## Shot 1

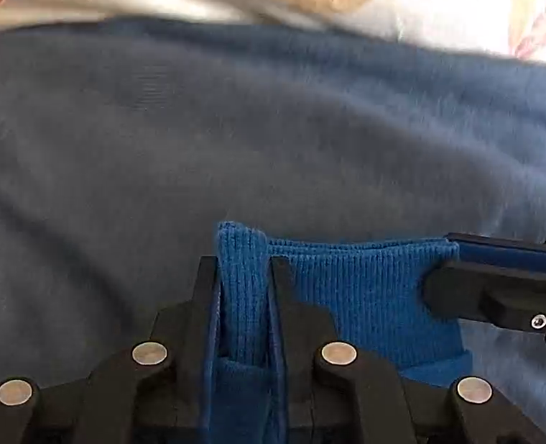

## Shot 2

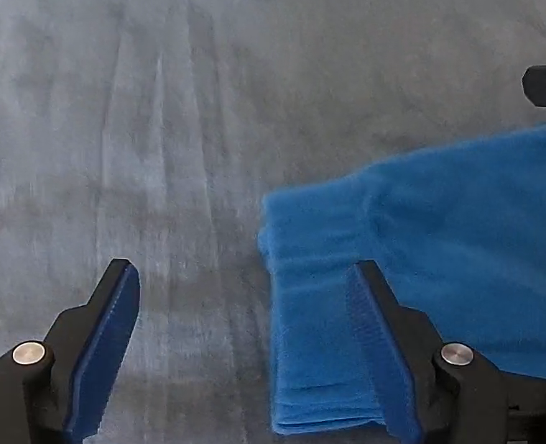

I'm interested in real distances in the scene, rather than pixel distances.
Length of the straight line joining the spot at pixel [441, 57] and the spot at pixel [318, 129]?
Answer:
117 millimeters.
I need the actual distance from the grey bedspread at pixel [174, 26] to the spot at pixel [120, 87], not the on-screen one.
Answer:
74 millimeters.
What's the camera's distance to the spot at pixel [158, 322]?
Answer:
209 millimeters.
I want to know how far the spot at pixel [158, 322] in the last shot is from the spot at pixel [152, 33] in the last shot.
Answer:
227 millimeters.
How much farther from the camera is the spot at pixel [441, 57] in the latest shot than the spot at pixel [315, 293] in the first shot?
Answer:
154 millimeters.
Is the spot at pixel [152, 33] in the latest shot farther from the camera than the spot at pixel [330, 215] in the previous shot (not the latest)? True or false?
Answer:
True.
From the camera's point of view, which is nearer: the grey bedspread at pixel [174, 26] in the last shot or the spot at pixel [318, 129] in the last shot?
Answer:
The spot at pixel [318, 129] in the last shot.
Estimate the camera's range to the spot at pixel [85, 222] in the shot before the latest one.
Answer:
142 millimeters.
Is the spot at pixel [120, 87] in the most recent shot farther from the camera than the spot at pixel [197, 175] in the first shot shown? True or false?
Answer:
True.
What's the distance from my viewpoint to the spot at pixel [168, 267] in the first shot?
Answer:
150 millimeters.
